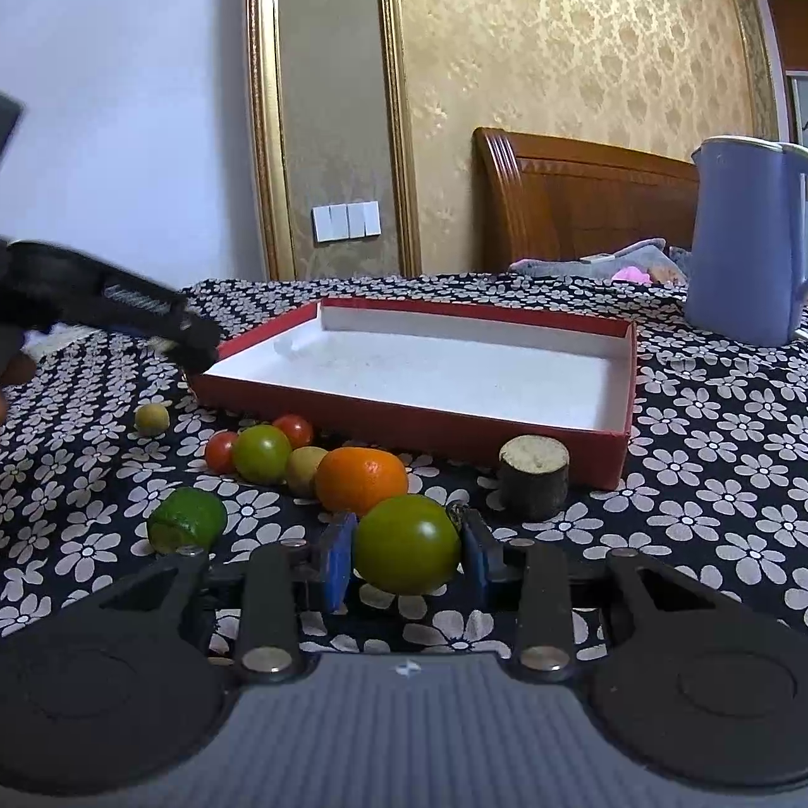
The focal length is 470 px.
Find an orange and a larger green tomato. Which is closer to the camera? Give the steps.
Orange: at (353, 478), depth ≈ 20.5 cm
Larger green tomato: at (405, 540), depth ≈ 12.1 cm
Depths: 12.1 < 20.5
Answer: larger green tomato
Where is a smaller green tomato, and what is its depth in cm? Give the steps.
Pixel: (261, 449)
Edge pixels: (252, 483), (268, 425)
Size in pixels = √((268 - 252)² + (483 - 425)²) = 60 px
True size ≈ 3.4 cm
Depth = focal length × true size / size in pixels = 470 × 3.4 / 60 = 26.6 cm
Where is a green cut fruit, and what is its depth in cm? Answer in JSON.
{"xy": [191, 515], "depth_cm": 18.9}
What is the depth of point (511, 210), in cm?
121.3
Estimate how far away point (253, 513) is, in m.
0.225
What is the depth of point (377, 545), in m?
0.123
